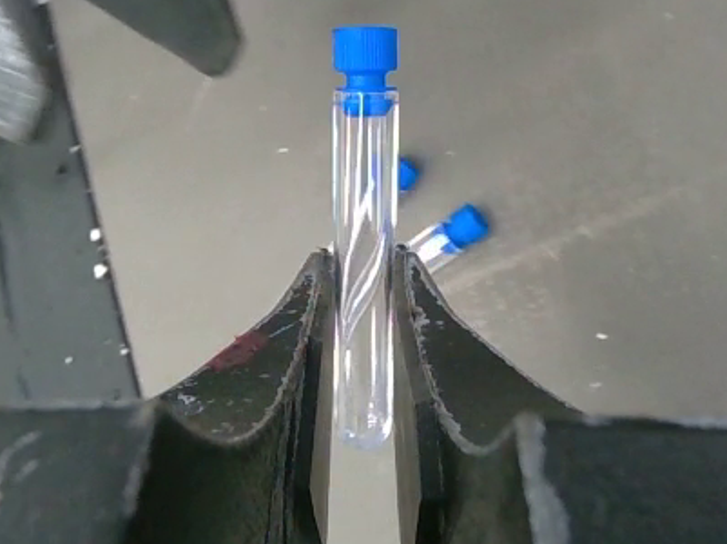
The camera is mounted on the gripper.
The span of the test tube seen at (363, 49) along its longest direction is nine centimetres.
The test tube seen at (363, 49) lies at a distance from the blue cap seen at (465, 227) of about twelve centimetres.
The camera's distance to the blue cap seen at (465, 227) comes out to twenty-five centimetres.
